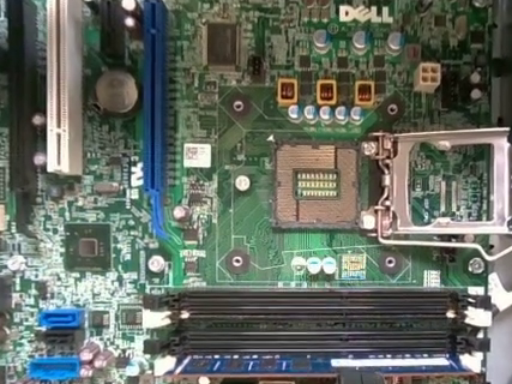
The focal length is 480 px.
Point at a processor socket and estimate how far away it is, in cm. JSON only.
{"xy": [315, 181], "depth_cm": 23.2}
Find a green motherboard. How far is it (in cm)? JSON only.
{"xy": [242, 103], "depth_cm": 23.1}
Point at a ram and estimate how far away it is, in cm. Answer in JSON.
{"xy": [302, 364], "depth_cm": 21.9}
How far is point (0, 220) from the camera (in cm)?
22.4
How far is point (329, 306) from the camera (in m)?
0.23
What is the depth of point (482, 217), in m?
0.24
